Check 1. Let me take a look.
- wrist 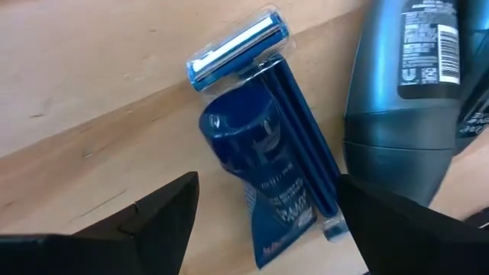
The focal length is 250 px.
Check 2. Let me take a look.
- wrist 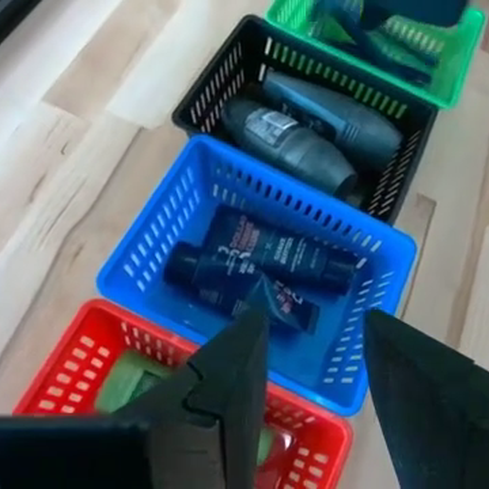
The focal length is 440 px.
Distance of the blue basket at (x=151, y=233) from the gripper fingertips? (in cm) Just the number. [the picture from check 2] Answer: 17.1
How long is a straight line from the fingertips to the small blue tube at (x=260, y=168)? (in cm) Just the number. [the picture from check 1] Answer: 2.3
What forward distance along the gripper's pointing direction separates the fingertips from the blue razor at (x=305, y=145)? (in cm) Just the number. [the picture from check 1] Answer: 1.2
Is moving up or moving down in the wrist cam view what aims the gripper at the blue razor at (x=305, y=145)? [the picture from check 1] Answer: up
